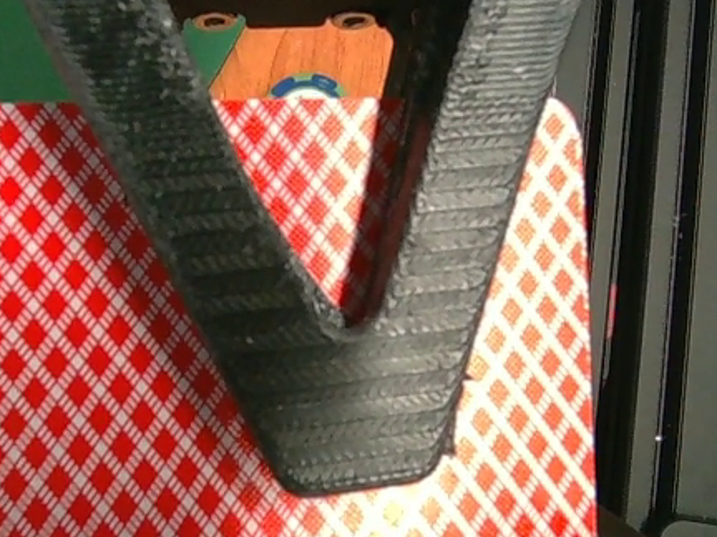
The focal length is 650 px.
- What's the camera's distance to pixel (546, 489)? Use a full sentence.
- In camera coordinates, pixel (546, 489) has a depth of 0.067 meters.
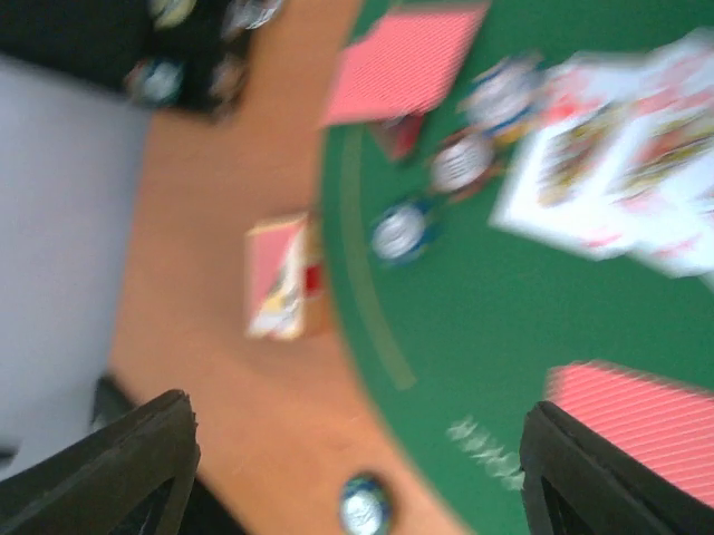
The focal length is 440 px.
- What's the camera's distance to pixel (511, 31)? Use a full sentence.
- In camera coordinates, pixel (511, 31) has a depth of 0.245 meters.
